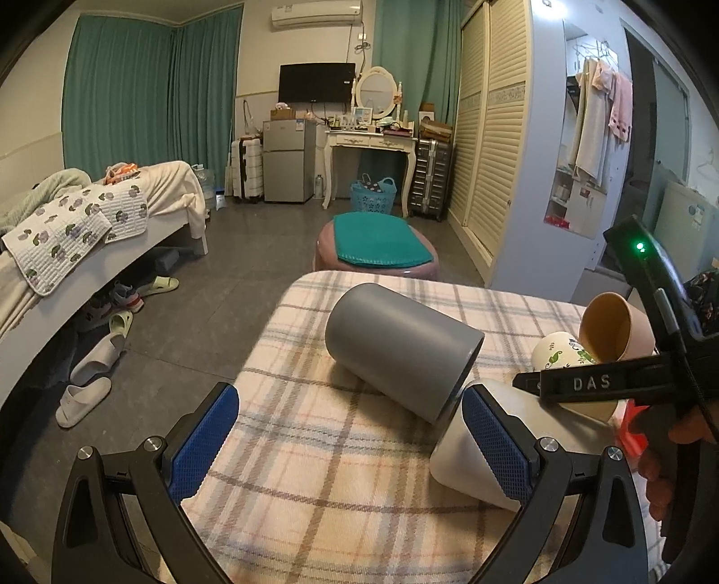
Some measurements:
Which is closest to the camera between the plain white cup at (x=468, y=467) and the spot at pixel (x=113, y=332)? The plain white cup at (x=468, y=467)
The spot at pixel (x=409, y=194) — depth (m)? 2.208 meters
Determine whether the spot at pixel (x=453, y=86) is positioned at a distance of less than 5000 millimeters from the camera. Yes
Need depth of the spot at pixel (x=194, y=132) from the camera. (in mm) 2404 millimeters
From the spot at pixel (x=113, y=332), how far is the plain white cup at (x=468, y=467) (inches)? 49.2 inches
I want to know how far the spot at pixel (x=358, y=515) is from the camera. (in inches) 5.1 inches
